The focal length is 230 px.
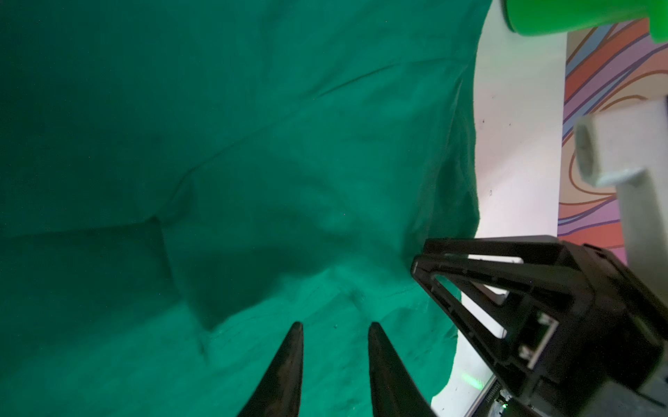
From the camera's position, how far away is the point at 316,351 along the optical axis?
0.15 m

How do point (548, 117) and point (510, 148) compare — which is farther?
point (548, 117)

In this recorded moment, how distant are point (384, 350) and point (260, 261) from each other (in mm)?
71

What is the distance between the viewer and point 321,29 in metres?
0.12

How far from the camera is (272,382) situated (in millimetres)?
65

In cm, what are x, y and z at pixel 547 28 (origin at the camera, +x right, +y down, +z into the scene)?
(19.1, -14.9, 20.9)

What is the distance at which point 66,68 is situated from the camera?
7.6cm

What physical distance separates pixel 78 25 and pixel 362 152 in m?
0.12

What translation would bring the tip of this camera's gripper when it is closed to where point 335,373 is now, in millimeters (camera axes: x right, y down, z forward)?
(1, 59, 69)

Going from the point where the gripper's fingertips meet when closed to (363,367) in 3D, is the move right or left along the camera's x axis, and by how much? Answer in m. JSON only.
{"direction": "right", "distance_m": 0.022}

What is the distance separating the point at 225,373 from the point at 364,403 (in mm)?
113

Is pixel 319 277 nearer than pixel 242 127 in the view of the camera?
No

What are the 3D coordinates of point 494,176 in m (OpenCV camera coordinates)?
(0.173, -0.030, 0.253)

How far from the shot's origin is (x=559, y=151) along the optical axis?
352 millimetres

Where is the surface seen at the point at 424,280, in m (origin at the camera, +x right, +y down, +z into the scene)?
(0.058, 0.045, 0.151)

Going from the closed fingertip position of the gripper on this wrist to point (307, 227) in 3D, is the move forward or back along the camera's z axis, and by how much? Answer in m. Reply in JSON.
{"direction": "forward", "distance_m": 0.033}

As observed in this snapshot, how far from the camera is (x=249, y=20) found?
101mm

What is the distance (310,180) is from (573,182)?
0.53 m

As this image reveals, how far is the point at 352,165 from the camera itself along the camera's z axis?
13.6 centimetres

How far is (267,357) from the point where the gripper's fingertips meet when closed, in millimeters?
62

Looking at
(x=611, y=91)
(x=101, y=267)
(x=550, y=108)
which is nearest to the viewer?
(x=101, y=267)

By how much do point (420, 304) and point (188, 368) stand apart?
165mm

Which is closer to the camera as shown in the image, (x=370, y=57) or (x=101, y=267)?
(x=101, y=267)

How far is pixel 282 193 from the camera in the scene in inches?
4.70

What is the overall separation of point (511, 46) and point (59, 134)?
0.34 meters

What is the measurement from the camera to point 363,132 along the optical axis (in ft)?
0.45

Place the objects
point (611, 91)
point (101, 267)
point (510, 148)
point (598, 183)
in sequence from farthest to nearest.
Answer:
point (611, 91) → point (510, 148) → point (598, 183) → point (101, 267)
